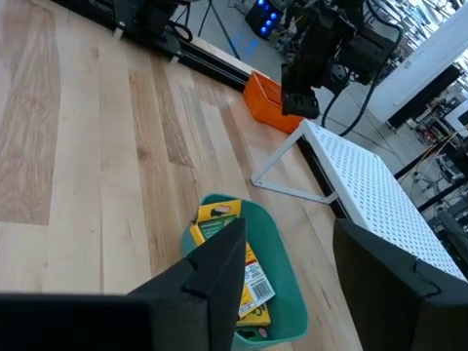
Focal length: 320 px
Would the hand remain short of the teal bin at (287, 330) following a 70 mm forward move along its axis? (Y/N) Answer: Y.
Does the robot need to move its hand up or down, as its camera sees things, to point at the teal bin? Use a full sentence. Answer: To face the teal bin head-on, the arm should shift in its camera frame down.
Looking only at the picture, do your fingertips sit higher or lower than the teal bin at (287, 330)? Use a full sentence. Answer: The fingertips are higher in the picture.
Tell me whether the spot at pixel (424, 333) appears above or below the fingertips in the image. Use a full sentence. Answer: The spot at pixel (424, 333) appears below the fingertips in the image.
